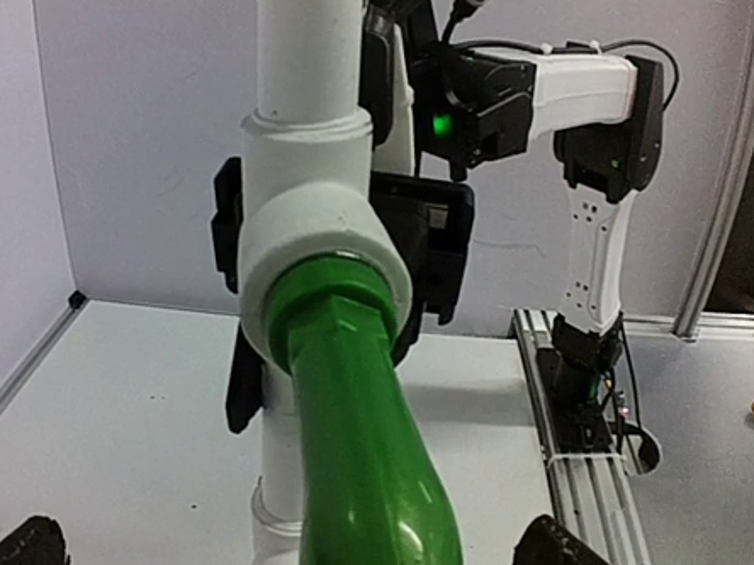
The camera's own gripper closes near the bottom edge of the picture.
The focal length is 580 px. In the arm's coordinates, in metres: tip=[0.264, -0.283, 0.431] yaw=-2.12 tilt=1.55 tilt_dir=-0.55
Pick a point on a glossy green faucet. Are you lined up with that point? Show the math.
Glossy green faucet: pixel (369, 465)
Going straight down, the gripper lands at: (297, 548)
Error right in the picture ≈ 0.011 m
Error up in the picture ≈ -0.008 m (measured in the arm's xy plane; from this camera angle, the point appears above the landing spot)
Picture right, in the arm's axes = (cos(yaw), sin(yaw)) = (cos(-2.12), sin(-2.12)) = (-0.522, -0.853)
Picture up, in the arm's axes = (-sin(yaw), cos(yaw)) = (0.853, -0.522)
Move = error right · picture right + error up · picture up = 0.011 · (-0.522, -0.853) + (-0.008) · (0.853, -0.522) = (-0.013, -0.005) m
Target = tip + move = (0.264, -0.283) + (-0.013, -0.005) = (0.251, -0.288) m
Distance to move = √((-0.013)² + (-0.005)²) = 0.014 m
Lined up (within 0.02 m)? 0.014 < 0.02, so yes
